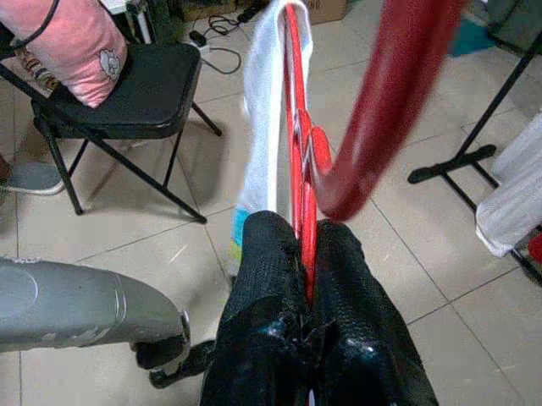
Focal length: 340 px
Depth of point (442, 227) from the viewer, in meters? 1.058 meters
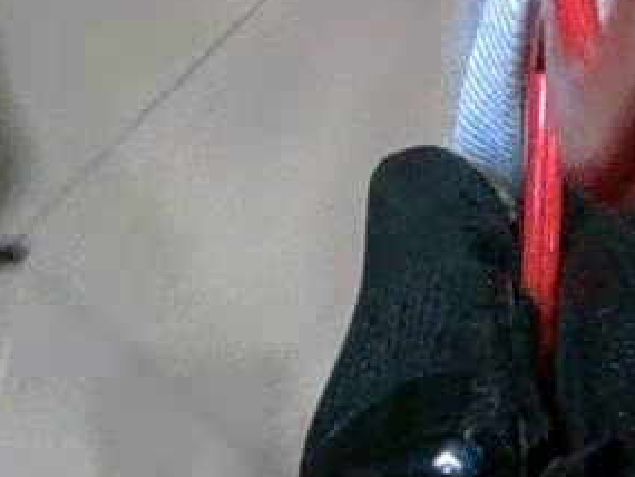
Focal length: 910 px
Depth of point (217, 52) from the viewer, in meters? 1.098 meters
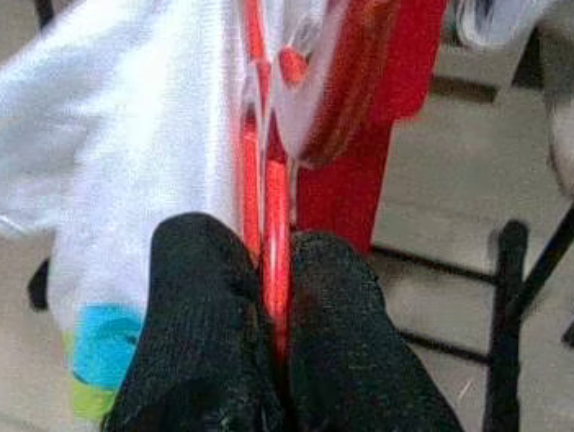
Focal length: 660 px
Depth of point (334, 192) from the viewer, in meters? 0.649 meters
